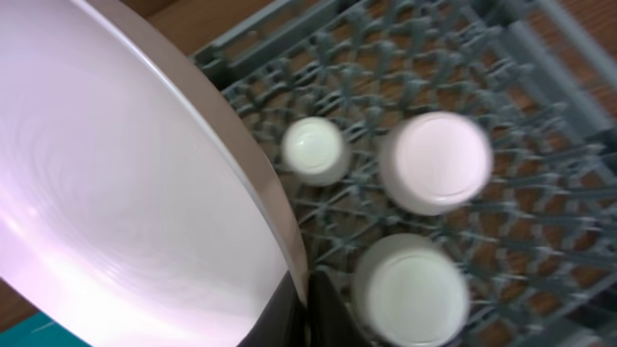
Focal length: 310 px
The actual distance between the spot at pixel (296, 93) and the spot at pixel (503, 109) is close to 26.4 cm.
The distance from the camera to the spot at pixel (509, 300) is 36.6 cm.
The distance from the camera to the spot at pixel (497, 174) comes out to 38.9 cm.
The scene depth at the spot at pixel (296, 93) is 42.4 cm.
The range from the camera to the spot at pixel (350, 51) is 42.1 cm.
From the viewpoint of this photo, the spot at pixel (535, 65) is 36.2 cm away.
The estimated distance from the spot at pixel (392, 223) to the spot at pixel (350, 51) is 23.3 cm.
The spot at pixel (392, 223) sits 38.9 cm from the camera.
